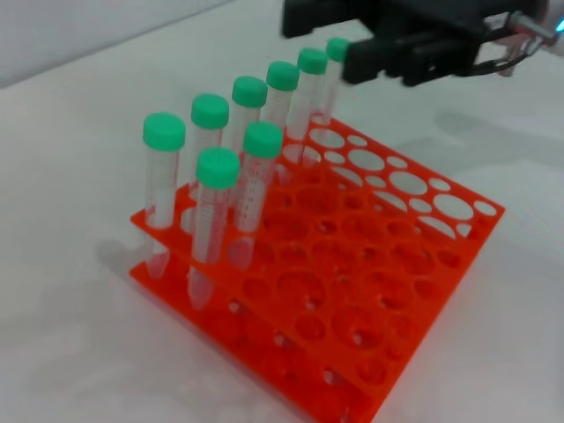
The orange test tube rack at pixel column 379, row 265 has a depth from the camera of thirty-two centimetres.
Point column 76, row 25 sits fifty-two centimetres from the camera.
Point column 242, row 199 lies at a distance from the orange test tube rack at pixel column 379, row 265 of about nine centimetres.
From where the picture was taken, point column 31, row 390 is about twenty-six centimetres away.
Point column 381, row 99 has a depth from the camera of sixty-one centimetres.
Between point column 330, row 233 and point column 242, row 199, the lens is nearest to point column 242, row 199.
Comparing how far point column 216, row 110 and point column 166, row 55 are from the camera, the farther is point column 166, row 55.
